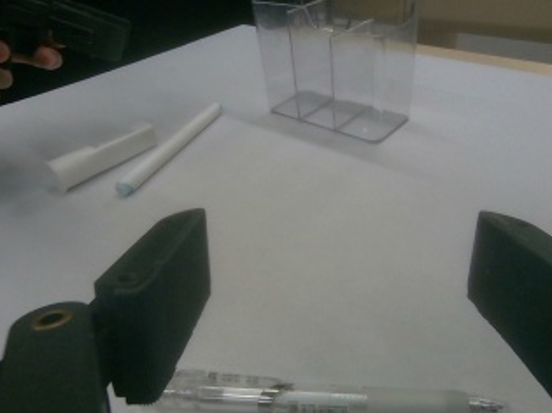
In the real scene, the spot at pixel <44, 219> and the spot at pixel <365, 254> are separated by 0.23m, point to point.
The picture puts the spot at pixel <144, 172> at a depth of 0.31m.
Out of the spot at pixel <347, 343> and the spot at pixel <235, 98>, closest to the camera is the spot at pixel <347, 343>.
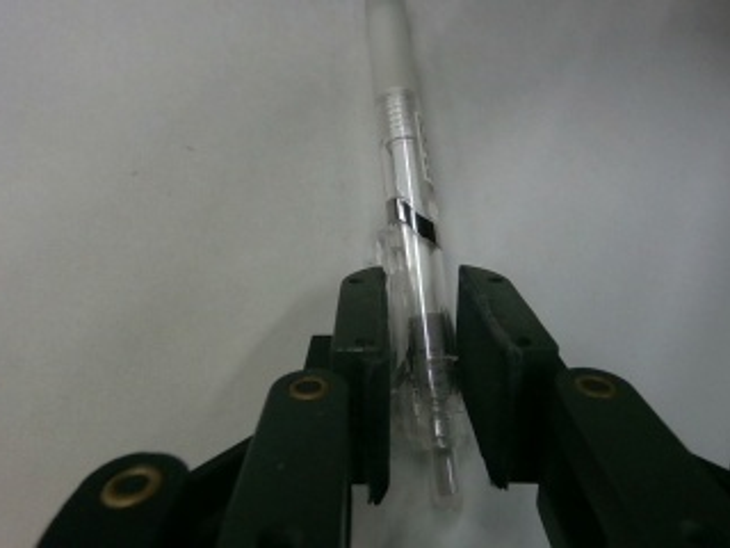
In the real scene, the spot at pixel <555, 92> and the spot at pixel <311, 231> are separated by 0.08m, point to point.
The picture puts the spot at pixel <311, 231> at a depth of 0.12m.
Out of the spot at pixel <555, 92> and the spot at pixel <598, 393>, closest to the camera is the spot at pixel <598, 393>.
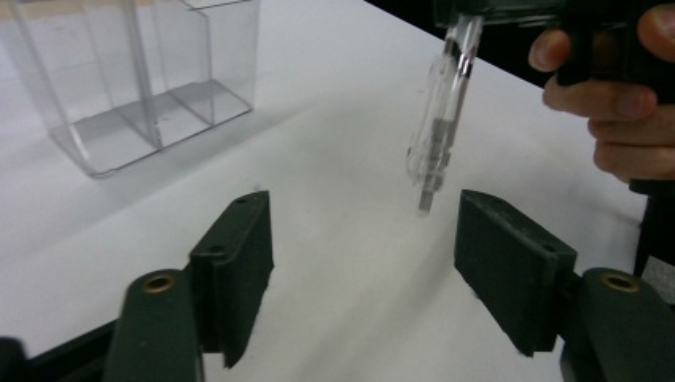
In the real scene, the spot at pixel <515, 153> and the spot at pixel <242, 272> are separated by 0.31m, point to point.
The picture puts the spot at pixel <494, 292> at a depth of 0.08m.
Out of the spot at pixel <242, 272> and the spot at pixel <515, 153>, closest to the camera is the spot at pixel <242, 272>.
